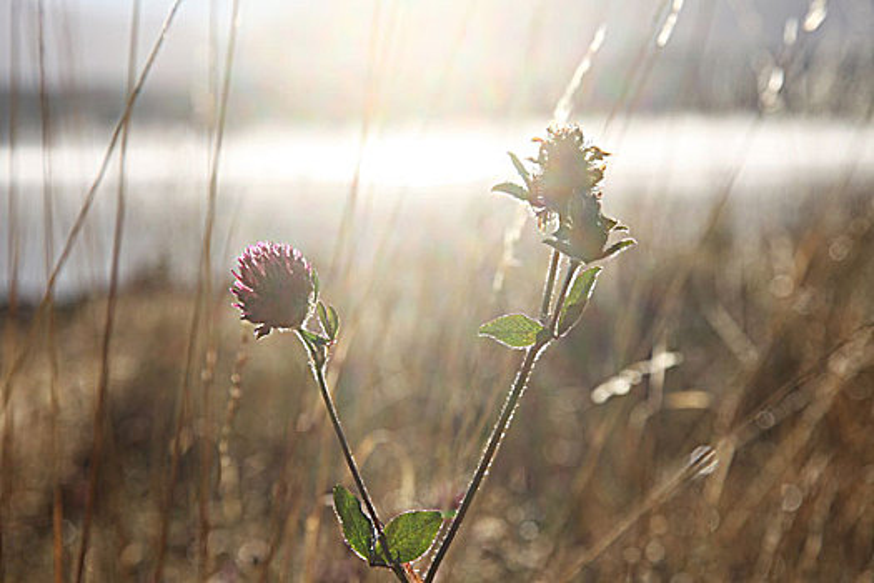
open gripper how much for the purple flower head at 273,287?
About 0.9 in across.
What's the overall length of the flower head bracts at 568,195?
Estimated 1.3 in.
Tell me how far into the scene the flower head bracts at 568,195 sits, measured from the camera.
14.7 in, roughly.
